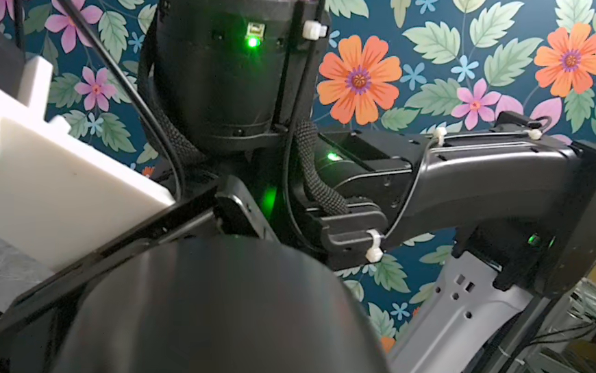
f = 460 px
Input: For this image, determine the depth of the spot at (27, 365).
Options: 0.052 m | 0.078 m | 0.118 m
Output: 0.118 m
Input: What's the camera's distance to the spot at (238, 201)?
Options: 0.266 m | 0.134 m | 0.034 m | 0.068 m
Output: 0.134 m
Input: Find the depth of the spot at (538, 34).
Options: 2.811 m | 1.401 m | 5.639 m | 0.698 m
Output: 0.698 m
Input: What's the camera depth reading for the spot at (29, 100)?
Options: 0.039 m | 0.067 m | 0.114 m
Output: 0.114 m
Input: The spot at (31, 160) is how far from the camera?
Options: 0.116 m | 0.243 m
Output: 0.116 m
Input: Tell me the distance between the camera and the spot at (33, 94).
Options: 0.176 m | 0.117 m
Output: 0.117 m
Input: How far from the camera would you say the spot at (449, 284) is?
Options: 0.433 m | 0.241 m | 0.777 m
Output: 0.433 m
